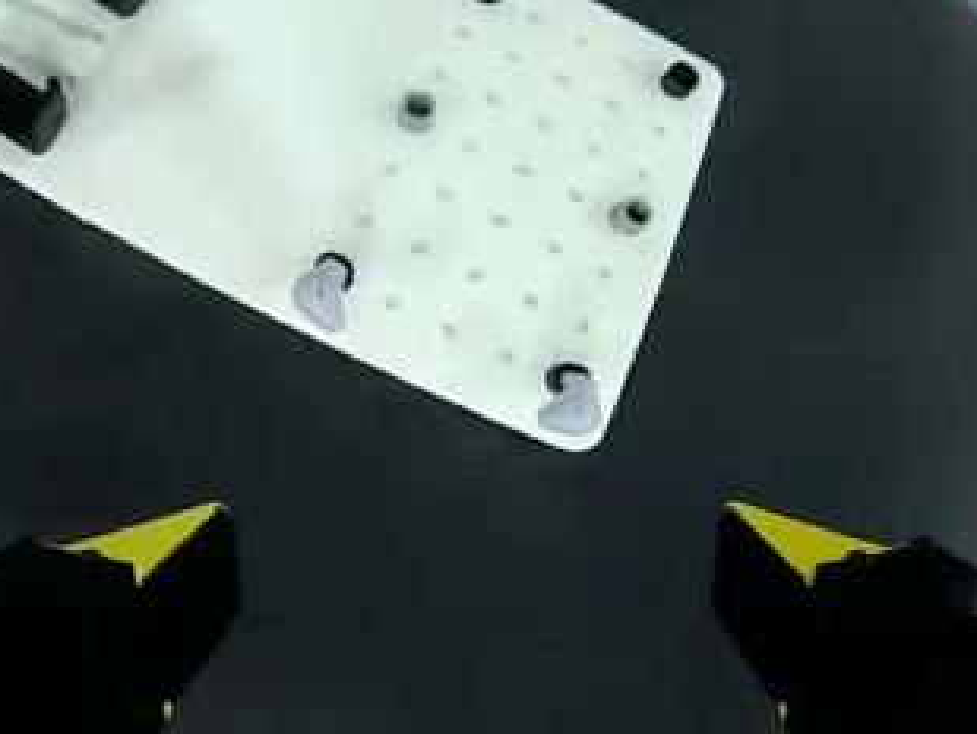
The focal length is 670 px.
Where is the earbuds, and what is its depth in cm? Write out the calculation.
Location: (324, 292)
Endpoints: (314, 328), (329, 253)
Apparent size = sqrt((329 - 314)^2 + (328 - 253)^2) = 76 px
Real size ≈ 2.1 cm
Distance = focal length * real size / apparent size = 670 * 2.1 / 76 = 18.5 cm
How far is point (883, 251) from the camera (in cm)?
26.1
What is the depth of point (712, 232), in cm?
24.3
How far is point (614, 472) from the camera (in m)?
0.22
